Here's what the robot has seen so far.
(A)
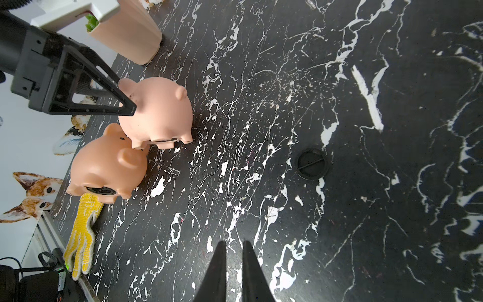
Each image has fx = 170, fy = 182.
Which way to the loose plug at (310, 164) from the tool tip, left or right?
Right
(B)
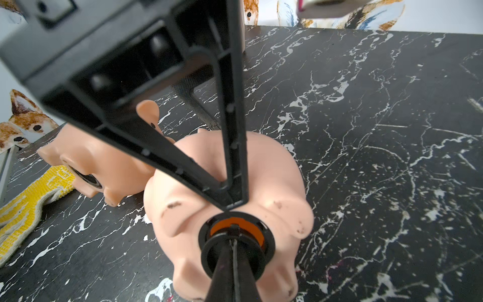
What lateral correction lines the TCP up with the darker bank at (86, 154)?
14.7 cm left
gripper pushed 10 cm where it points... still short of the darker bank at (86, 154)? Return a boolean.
False
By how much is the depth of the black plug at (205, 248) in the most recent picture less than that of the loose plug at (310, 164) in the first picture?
11.0 cm
